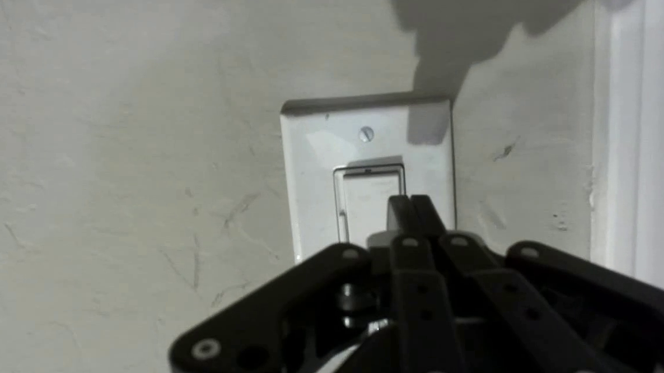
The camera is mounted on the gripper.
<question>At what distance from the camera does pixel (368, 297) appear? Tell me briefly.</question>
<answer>Depth: 0.12 m.</answer>
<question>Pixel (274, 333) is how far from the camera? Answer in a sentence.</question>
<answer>It's roughly 0.09 m from the lens.</answer>
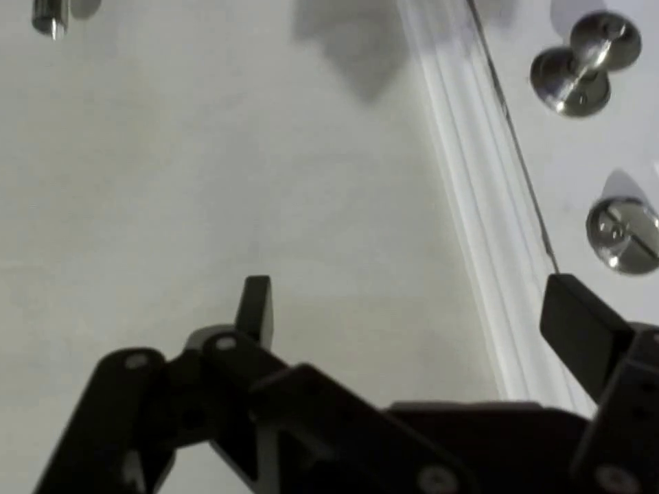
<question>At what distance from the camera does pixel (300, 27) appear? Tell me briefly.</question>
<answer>Depth: 0.41 m.</answer>
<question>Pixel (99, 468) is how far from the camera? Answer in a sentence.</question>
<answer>It's roughly 0.08 m from the lens.</answer>
